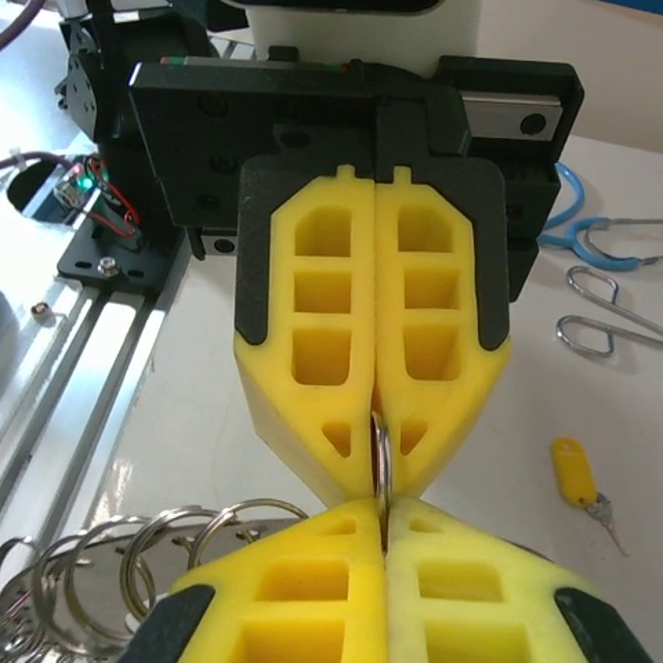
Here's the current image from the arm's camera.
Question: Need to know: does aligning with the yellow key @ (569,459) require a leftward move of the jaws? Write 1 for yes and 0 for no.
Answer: 0

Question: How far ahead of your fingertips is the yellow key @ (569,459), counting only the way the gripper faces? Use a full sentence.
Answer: In the pointing direction, the distance still to close between the jaws and the yellow key @ (569,459) is 203 mm.

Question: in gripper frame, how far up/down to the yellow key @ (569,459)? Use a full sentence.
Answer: The up/down offset of the yellow key @ (569,459) from the tool axis, in the gripper's own frame, is 155 mm down.

